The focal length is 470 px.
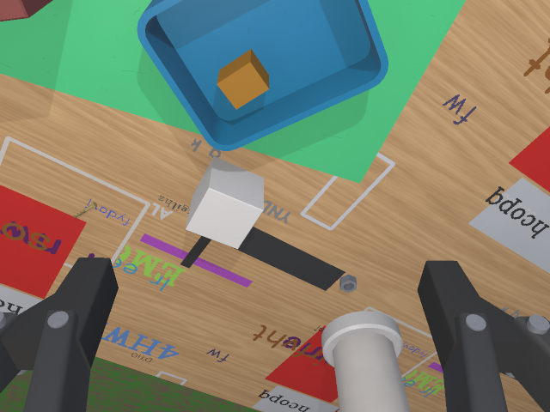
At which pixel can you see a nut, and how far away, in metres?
(350, 281), 0.475 metres

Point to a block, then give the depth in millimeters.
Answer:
(243, 79), 322 millimeters

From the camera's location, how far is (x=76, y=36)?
1.087 feet

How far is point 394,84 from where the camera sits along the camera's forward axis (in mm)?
357

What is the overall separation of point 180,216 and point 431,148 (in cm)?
22.7

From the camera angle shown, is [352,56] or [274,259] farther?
[274,259]

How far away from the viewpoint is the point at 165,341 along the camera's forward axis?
542 mm

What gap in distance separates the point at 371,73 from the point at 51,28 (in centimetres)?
22.3

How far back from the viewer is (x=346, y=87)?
1.057 feet

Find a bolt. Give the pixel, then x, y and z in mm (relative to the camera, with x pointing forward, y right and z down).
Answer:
[86, 209], at (420, -168, 3)

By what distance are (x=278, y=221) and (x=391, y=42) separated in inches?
7.22

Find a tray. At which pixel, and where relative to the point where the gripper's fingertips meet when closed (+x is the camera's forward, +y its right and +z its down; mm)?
[286,43], offset (199, 10, -135)

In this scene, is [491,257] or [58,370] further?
[491,257]

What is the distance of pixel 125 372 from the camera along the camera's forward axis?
2.181 metres

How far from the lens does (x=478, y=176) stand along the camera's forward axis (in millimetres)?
410

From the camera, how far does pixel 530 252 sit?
0.467 metres

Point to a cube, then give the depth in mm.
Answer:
(226, 203), 365 mm

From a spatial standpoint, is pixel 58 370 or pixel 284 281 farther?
pixel 284 281

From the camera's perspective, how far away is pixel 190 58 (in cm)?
33.9

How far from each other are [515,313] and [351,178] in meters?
0.271

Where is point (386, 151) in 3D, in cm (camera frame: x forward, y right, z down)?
(39.3, 9.3, -4.5)

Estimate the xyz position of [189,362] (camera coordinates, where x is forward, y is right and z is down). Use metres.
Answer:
(0.568, -0.103, 0.189)
